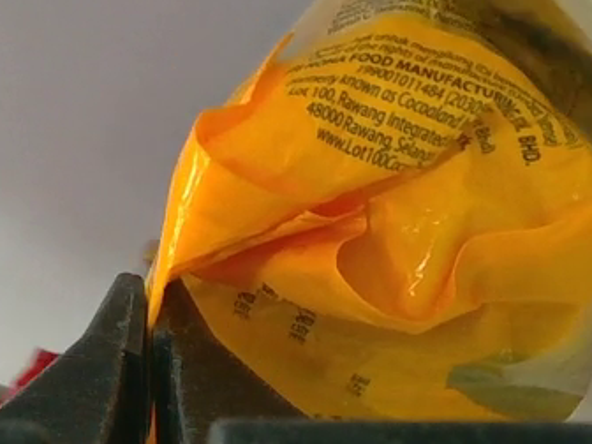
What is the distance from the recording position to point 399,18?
0.411 ft

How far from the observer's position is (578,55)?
0.137 metres

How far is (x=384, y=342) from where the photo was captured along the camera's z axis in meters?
0.130

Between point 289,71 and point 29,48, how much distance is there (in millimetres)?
348

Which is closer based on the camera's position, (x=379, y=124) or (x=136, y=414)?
(x=136, y=414)

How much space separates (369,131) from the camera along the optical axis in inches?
4.70

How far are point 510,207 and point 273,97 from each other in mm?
40

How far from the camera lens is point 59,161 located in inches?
19.48

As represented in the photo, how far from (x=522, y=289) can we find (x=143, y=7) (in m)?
0.330

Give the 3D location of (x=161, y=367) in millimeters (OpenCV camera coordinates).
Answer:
(-17, 19, 97)

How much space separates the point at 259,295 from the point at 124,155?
389mm

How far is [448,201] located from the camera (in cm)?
12.2

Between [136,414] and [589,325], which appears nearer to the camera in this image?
[136,414]

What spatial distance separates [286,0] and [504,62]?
302 mm

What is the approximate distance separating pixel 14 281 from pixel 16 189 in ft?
0.357

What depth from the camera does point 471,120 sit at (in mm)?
123

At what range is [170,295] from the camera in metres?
0.124

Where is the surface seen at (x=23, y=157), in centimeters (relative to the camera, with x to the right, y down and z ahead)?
(-18.2, -4.3, 48.9)

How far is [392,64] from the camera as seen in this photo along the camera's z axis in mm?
122

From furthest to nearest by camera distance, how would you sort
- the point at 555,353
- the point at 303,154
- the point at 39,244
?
1. the point at 39,244
2. the point at 555,353
3. the point at 303,154

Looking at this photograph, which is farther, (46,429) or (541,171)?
(541,171)

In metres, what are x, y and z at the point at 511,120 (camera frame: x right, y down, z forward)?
(0.032, -0.016, 0.125)

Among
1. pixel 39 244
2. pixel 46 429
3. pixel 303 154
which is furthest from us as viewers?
pixel 39 244
